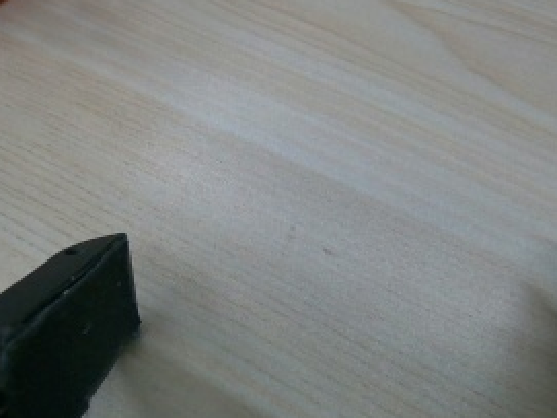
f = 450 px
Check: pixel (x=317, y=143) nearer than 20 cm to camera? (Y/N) Y
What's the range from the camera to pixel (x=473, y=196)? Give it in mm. 113 mm
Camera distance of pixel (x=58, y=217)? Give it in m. 0.119 m
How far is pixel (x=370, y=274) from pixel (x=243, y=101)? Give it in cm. 6.4 cm
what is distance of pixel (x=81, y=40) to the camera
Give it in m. 0.150 m
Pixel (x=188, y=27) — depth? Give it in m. 0.150 m
